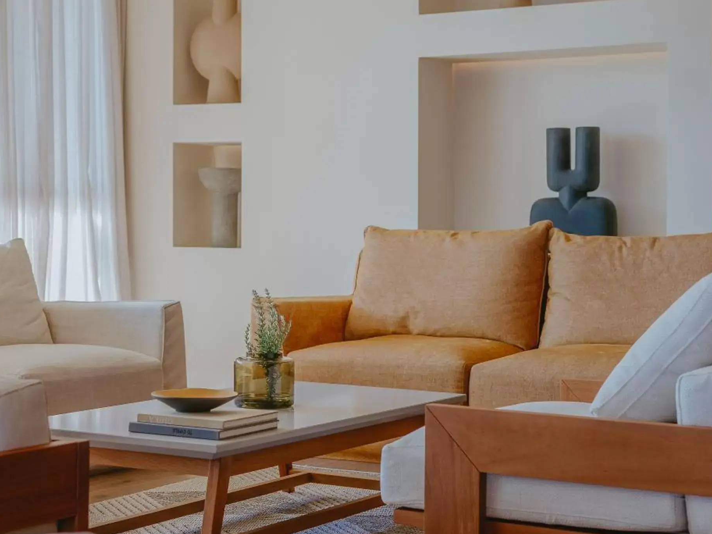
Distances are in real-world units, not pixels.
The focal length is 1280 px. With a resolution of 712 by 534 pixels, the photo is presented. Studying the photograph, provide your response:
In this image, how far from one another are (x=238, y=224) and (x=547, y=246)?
1990 millimetres

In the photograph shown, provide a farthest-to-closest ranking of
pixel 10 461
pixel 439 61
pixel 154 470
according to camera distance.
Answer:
pixel 439 61
pixel 154 470
pixel 10 461

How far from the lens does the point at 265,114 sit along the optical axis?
5.94 meters

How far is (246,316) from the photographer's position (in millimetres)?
6012

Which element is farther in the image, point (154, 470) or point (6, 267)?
point (6, 267)

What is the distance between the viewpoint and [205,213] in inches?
255

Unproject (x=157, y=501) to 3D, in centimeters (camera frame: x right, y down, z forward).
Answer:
(-61, 72, 393)

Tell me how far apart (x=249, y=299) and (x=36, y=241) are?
1022 mm

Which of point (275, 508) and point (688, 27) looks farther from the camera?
point (688, 27)

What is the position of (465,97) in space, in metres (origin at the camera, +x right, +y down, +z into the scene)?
(0.50, -0.78, 5.89)

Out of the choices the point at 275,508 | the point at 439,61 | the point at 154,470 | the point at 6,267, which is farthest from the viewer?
the point at 439,61

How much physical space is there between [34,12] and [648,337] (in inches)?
160

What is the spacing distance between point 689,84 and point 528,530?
2.93 metres

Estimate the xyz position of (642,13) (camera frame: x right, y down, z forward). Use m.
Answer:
(1.13, -1.01, 5.14)

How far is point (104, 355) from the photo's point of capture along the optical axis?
4362 millimetres

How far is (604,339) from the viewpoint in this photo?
4.51 meters

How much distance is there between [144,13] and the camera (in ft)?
20.5

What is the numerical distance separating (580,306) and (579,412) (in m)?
1.77

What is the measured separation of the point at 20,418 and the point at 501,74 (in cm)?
421

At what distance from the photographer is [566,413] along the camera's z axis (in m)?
2.80

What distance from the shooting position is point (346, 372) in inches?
175

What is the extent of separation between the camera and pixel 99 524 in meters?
3.36

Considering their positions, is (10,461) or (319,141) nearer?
(10,461)
